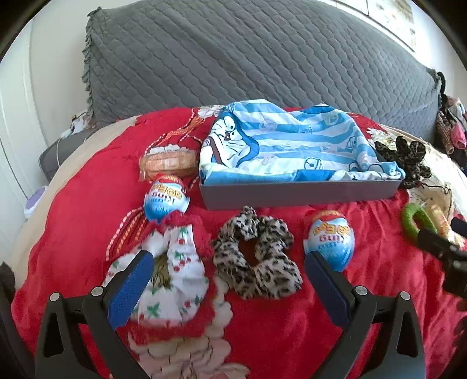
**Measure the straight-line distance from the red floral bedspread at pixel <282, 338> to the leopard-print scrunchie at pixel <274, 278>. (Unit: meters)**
0.055

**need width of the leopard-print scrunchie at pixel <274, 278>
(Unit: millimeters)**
71

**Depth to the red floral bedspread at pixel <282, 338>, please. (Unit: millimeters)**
107

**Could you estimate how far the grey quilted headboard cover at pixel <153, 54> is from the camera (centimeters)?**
44.0

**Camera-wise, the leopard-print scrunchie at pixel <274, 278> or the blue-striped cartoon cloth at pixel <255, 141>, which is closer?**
leopard-print scrunchie

